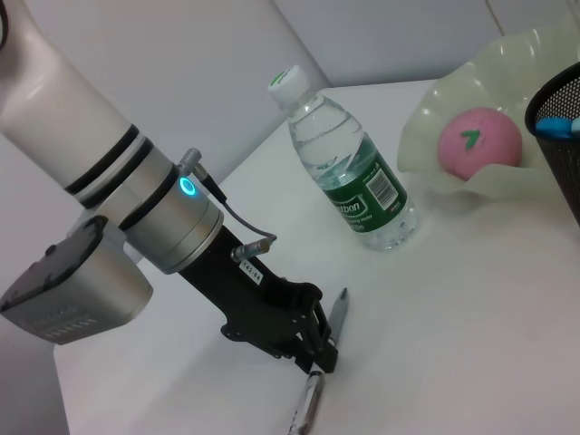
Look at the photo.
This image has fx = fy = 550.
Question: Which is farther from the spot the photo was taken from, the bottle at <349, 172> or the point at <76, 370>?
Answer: point at <76, 370>

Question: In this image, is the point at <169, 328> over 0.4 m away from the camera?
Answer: Yes

